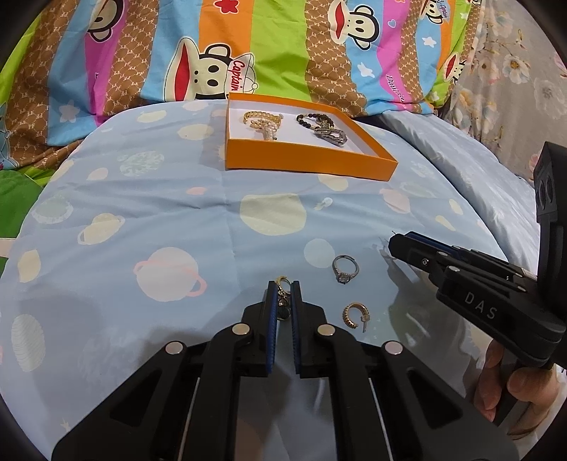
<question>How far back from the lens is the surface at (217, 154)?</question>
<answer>0.225 metres</answer>
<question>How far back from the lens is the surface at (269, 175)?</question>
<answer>0.214 metres</answer>
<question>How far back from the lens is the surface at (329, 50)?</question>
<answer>0.444 metres</answer>
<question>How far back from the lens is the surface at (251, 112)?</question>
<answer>0.314 metres</answer>
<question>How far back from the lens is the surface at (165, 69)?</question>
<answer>0.334 metres</answer>
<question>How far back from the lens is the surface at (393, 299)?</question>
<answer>0.144 metres</answer>
